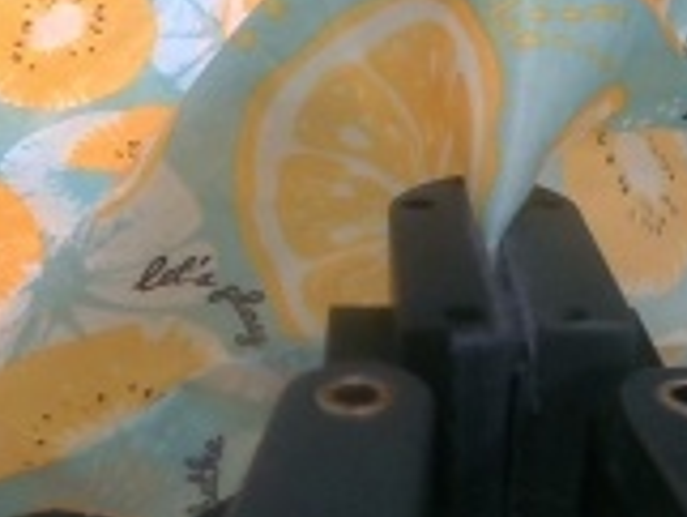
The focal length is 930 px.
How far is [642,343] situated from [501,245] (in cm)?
2.5

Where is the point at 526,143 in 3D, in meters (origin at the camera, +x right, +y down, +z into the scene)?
(0.023, -0.014, 0.117)

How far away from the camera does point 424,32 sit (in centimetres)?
12.7

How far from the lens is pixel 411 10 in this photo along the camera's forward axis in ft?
0.415

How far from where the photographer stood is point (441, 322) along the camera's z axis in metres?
0.090

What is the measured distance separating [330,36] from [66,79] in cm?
11.6

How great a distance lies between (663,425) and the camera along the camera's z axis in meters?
0.075

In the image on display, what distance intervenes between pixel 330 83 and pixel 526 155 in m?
0.031

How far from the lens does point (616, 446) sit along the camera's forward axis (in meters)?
0.079

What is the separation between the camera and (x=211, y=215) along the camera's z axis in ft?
0.465

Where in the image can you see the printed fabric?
(360, 155)

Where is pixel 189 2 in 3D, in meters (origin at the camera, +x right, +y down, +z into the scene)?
(-0.038, -0.063, 0.241)

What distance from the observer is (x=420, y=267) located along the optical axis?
101 millimetres

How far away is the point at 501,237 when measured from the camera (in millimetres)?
113

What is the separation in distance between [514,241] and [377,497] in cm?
4.8

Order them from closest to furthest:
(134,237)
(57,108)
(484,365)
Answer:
1. (484,365)
2. (134,237)
3. (57,108)

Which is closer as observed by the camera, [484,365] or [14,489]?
[484,365]

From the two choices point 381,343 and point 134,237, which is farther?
point 134,237
